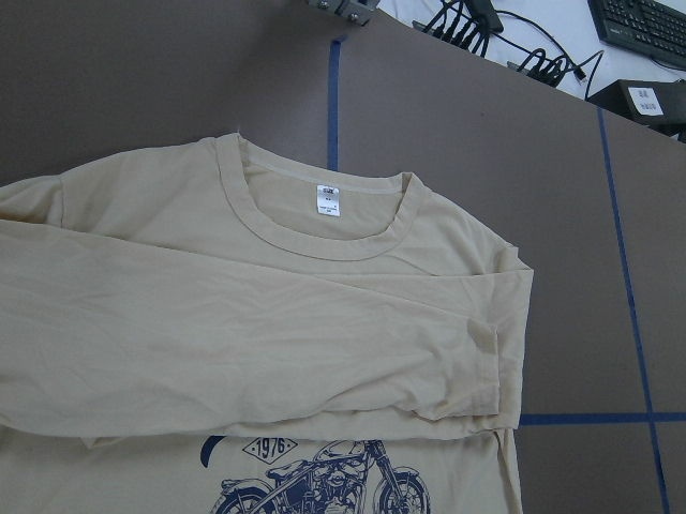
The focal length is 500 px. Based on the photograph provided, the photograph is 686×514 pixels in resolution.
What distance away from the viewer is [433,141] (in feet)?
1.650

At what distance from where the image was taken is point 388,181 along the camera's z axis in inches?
18.07

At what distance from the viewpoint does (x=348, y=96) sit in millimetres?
465

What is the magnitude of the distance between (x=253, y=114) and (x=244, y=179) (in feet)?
0.210

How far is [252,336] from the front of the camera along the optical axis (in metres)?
0.357

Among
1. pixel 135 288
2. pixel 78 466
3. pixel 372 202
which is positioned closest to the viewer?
pixel 78 466

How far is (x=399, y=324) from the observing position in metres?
0.420

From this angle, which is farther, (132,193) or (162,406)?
(132,193)

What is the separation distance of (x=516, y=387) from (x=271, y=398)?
0.213 metres

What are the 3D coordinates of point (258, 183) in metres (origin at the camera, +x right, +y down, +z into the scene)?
(-0.067, -0.061, 0.397)

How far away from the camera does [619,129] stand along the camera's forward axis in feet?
2.231

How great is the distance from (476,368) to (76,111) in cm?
37.0

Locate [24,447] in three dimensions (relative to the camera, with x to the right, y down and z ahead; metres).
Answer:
(-0.180, 0.106, 0.279)

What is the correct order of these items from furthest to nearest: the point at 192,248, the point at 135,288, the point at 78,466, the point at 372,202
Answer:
the point at 372,202 > the point at 192,248 > the point at 135,288 > the point at 78,466

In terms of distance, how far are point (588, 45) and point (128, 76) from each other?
0.848 metres

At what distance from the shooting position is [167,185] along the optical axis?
0.360 metres

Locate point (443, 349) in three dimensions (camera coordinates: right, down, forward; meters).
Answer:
(0.087, 0.078, 0.434)

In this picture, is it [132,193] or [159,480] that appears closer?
[159,480]

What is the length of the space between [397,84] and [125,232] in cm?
30.2

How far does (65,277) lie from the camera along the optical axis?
0.311 m

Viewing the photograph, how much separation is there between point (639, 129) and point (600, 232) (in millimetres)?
221

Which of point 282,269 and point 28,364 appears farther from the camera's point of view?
point 282,269

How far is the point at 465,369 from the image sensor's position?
0.433 meters
